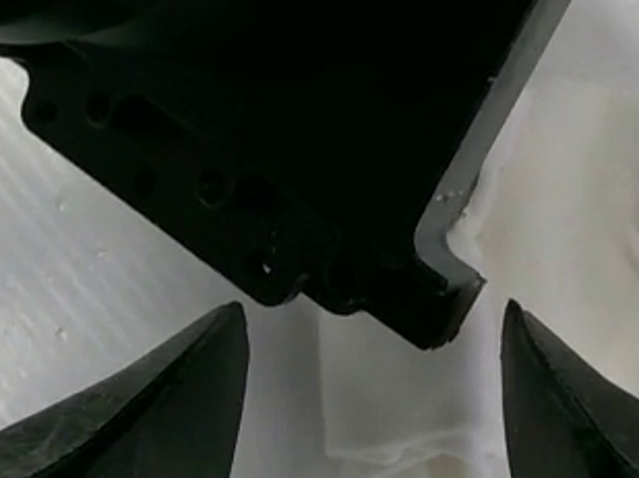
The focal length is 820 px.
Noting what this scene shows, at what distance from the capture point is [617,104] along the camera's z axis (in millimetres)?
215

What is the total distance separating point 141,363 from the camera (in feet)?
0.38

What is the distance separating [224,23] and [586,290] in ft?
0.53

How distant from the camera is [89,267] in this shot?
194 mm

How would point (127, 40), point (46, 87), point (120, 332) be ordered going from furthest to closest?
point (120, 332) → point (46, 87) → point (127, 40)

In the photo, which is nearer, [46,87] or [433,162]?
[433,162]

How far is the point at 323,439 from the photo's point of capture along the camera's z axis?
0.20 meters

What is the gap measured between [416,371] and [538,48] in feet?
0.41

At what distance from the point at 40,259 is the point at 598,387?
0.14 m

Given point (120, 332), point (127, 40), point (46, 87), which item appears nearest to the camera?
point (127, 40)

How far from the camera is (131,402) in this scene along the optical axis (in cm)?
9.8

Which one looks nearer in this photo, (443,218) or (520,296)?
(443,218)

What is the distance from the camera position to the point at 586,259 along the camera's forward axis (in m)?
0.21

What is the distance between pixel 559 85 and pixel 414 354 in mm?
82

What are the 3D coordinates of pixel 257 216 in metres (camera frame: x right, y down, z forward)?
(-0.007, -0.003, 0.099)

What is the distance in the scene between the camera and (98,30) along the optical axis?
0.06 metres

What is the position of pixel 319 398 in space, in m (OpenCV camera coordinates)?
(0.000, 0.038, 0.198)

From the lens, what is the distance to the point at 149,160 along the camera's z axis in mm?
106

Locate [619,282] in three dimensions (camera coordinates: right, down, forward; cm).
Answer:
(8.0, 1.2, 21.1)

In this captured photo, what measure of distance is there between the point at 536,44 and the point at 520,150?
0.13 meters

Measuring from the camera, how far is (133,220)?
19.6 cm

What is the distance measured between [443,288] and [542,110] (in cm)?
13.8

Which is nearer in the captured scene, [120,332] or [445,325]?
[445,325]
